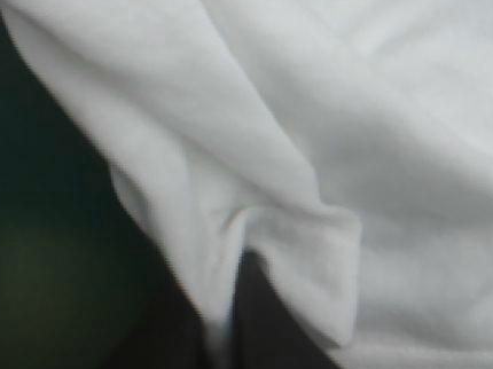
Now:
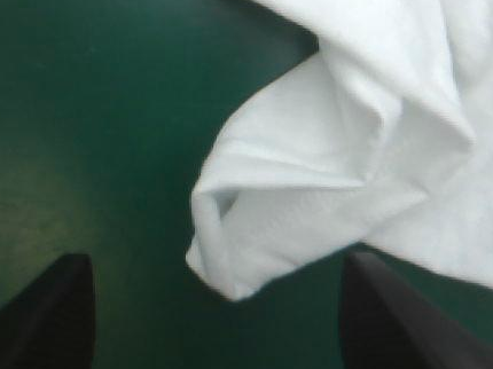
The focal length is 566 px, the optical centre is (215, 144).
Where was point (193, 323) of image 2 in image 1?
out of view
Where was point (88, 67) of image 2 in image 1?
out of view
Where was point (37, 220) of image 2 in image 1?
out of view
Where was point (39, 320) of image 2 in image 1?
on the gripper
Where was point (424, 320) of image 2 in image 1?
on the gripper
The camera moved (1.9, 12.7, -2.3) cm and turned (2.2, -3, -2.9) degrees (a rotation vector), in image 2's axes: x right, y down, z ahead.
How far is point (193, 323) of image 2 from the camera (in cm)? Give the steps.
Same point in image 1: out of view, so can't triangulate
Estimated depth ≈ 17.3 cm
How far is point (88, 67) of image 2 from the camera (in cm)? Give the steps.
Same point in image 1: out of view, so can't triangulate
Estimated depth ≈ 16.0 cm
